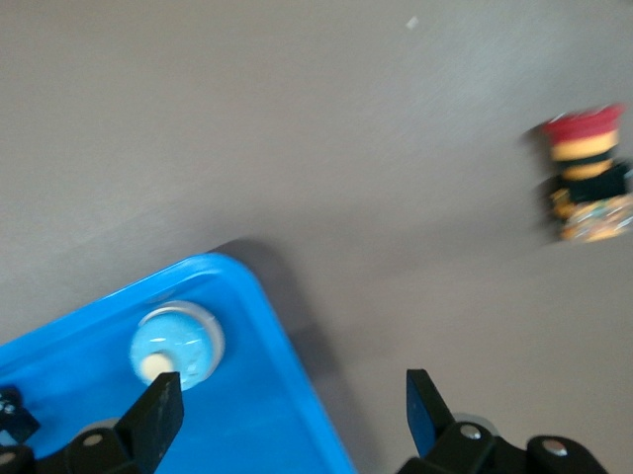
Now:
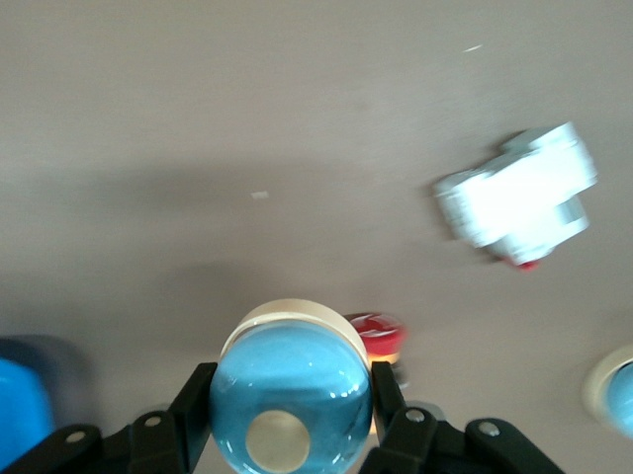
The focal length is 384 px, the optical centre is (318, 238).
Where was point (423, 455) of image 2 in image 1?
on the gripper
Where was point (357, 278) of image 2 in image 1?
[538, 82]
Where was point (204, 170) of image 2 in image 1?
[350, 17]
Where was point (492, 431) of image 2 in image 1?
on the gripper
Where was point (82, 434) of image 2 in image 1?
on the gripper
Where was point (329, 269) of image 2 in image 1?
[504, 81]
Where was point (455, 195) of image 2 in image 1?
out of view
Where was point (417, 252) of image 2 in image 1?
[603, 29]
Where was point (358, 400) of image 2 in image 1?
moved
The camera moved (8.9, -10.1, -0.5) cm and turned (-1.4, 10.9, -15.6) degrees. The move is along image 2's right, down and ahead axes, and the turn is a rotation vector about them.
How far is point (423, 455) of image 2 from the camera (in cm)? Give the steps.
In image 1: it moves with the camera, so can't triangulate
Depth ≈ 9.1 cm
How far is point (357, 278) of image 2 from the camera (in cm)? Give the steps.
In image 1: (538, 82)
Lens distortion: small
With the camera's turn undone = (538, 82) rotated by (1.4, -10.9, 15.6) degrees = (483, 136)
Disparity in y = 136 − 278 = -142 px
Pixels from centre = 136 − 238 = -102 px
Depth = (focal length × move down − pixels from centre × move ahead) ÷ disparity = (384 × (-10.1) − (-102) × (-0.5)) ÷ (-142) = (-3878.4 − 51) ÷ (-142) = -3929.4 ÷ (-142) = 27.7 cm
